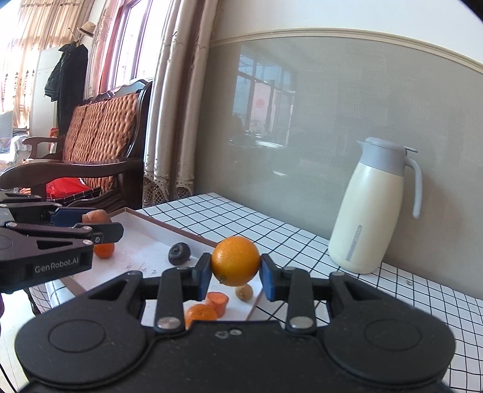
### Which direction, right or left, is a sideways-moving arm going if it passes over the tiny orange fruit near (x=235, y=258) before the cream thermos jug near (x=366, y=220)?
right

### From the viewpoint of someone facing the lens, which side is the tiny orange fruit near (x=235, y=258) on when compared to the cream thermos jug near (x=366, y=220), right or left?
right

